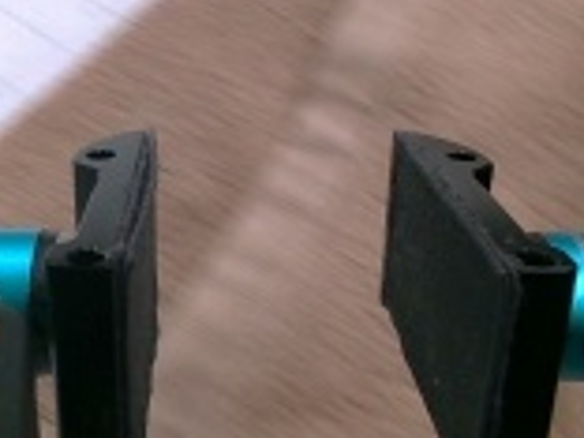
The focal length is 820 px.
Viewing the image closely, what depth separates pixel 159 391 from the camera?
173mm

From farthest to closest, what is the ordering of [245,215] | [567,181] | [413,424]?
1. [567,181]
2. [245,215]
3. [413,424]

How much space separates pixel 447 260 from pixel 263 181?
0.387ft

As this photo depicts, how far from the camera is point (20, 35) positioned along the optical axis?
0.726 feet

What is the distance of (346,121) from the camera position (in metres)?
0.221

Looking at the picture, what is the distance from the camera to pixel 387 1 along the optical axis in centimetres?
25.0

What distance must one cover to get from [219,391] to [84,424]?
9.8cm

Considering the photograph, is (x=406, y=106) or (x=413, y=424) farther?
(x=406, y=106)

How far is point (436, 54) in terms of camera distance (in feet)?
0.787

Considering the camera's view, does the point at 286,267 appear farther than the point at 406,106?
No

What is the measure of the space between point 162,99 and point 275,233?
5.0 centimetres

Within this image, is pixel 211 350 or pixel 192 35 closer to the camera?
pixel 211 350

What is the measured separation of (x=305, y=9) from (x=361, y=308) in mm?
99

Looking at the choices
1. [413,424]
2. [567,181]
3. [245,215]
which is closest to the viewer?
[413,424]

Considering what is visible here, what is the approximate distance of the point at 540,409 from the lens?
81 mm

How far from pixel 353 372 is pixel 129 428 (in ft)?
0.351

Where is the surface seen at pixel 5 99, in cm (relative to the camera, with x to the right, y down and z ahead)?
(-7.7, -3.2, 20.8)

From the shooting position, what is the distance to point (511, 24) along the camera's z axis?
0.825 feet

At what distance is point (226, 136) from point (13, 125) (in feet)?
0.182

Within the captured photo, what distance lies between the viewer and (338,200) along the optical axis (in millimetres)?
207

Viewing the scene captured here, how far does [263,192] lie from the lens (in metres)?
0.204

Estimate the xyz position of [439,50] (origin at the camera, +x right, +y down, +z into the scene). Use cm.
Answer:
(4.2, -4.9, 24.1)

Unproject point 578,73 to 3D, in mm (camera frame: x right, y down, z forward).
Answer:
(82, -43, 244)
